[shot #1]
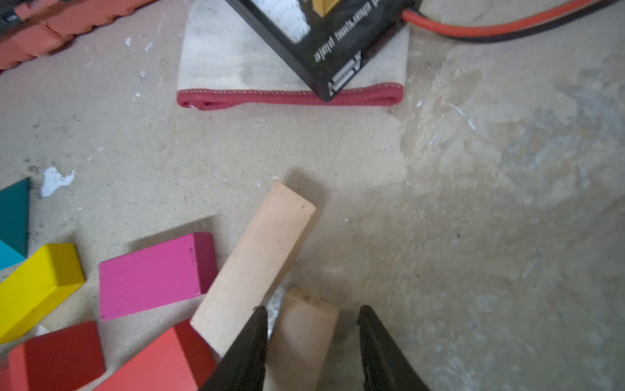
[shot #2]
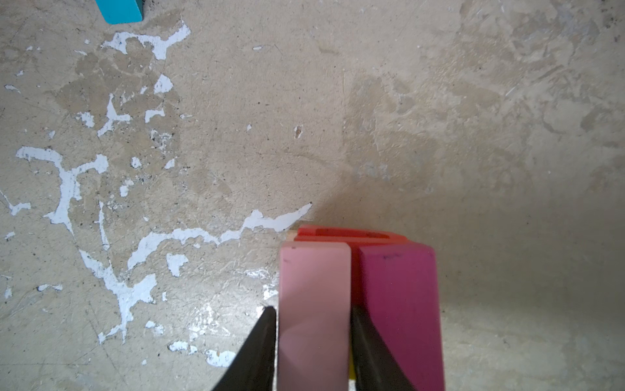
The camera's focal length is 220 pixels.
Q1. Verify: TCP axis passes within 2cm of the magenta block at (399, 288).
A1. no

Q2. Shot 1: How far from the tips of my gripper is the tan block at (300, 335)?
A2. It measures 0.7cm.

